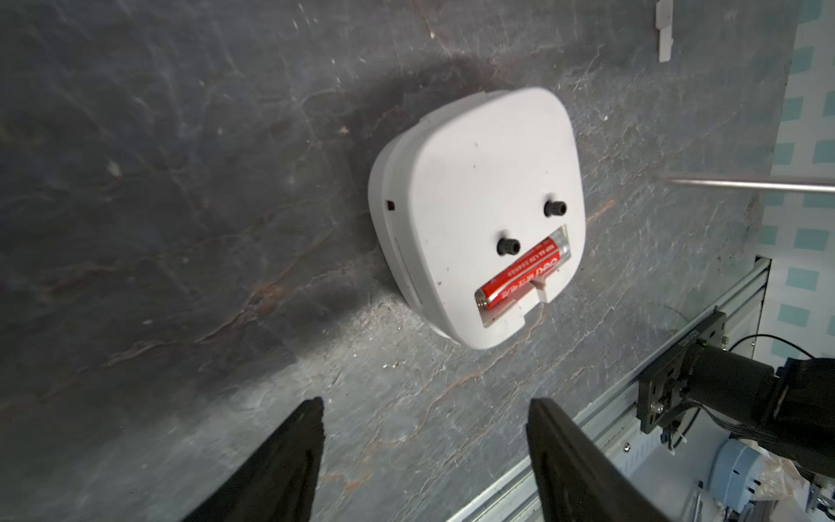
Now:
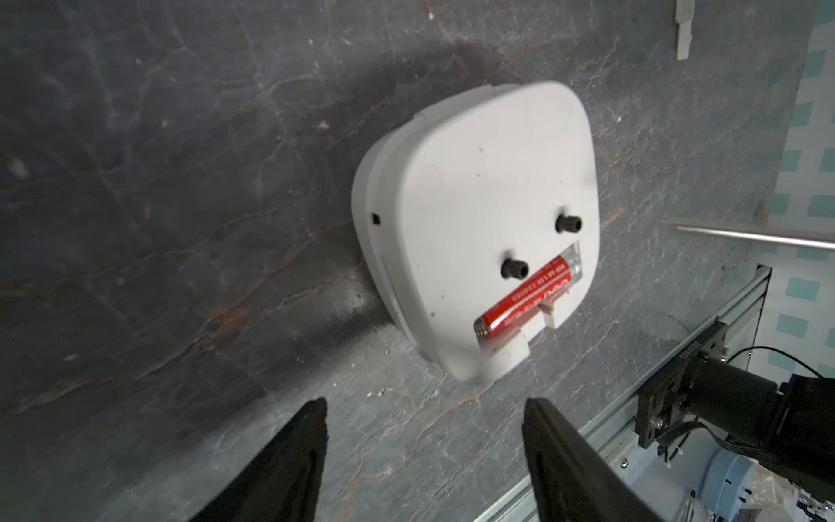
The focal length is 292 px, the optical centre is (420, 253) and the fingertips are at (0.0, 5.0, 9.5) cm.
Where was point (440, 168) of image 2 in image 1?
[442, 161]
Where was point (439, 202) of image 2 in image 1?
[443, 189]
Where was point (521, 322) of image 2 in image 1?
[517, 297]
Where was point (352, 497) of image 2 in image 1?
[371, 460]
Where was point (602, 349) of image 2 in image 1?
[599, 333]
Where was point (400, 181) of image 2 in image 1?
[411, 172]
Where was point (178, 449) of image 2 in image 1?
[227, 405]
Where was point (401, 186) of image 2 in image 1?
[411, 176]
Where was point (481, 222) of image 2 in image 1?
[479, 207]
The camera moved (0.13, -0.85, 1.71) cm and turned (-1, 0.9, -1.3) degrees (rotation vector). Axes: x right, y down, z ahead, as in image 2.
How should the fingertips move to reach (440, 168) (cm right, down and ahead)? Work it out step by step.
Match in image 1: (442, 161)
Lens distortion: small, but non-square pixels can throw off triangulation
Depth by eye ≈ 8.7 cm
Right of the camera = (x - centre x) × depth / focal length = (440 - 420) × 8.7 / 292 = 0.6 cm
Down from the camera = (y - centre y) × depth / focal length = (168 - 253) × 8.7 / 292 = -2.5 cm
Offset = (right, down, depth) - fingertips = (0.6, -2.5, 8.7) - (0.0, 5.0, 9.5) = (0.6, -7.5, -0.8) cm
If I closed now, would that point be between the fingertips? no
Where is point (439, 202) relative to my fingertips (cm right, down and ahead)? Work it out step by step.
Match in image 1: (443, 189)
Lens distortion: small, but non-square pixels can throw off triangulation
Depth by eye ≈ 8.9 cm
Right of the camera = (x - centre x) × depth / focal length = (439 - 420) × 8.9 / 292 = 0.6 cm
Down from the camera = (y - centre y) × depth / focal length = (202 - 253) × 8.9 / 292 = -1.6 cm
Offset = (right, down, depth) - fingertips = (0.6, -1.6, 8.9) - (0.0, 5.0, 9.5) = (0.6, -6.6, -0.6) cm
If I closed now, would that point be between the fingertips? no
